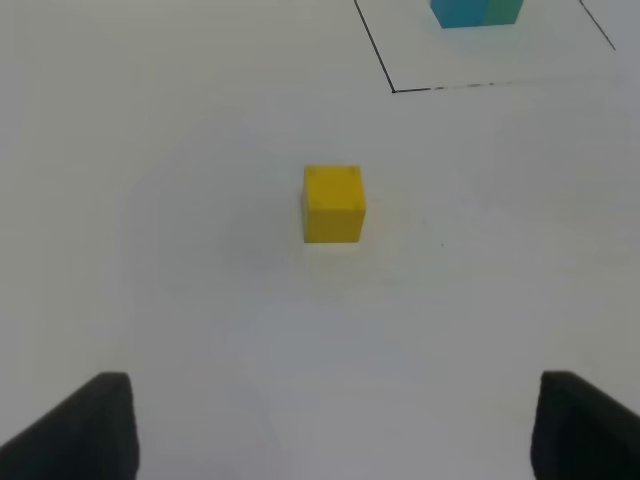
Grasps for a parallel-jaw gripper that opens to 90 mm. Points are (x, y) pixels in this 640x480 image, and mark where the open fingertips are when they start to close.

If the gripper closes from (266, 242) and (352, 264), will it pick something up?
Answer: No

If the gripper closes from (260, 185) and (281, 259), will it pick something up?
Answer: No

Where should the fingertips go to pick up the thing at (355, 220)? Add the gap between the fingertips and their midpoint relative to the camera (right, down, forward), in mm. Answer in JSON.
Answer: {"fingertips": [[288, 215], [373, 213]], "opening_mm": 63, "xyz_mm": [4, -22, 445]}

